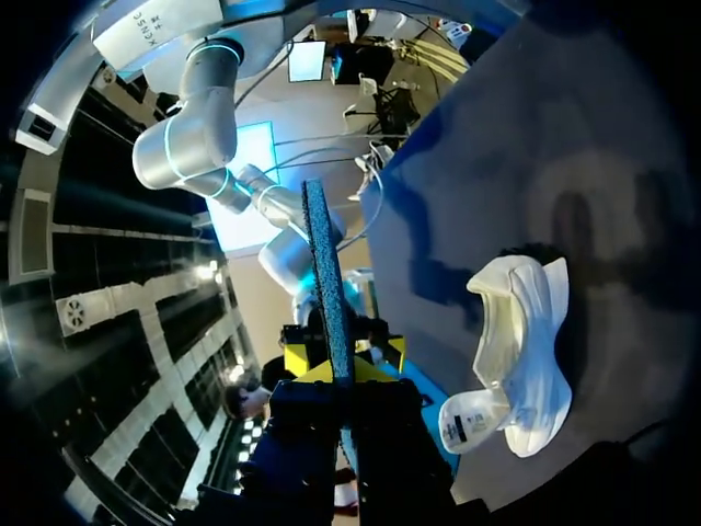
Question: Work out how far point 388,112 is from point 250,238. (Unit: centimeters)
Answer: 174.6cm

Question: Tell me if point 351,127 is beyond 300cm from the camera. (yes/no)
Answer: no

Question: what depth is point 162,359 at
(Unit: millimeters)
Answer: 3147mm

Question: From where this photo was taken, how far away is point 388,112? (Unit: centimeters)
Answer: 183.1cm

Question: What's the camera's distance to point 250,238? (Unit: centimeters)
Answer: 189.6cm

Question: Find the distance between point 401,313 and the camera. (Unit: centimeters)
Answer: 75.2cm

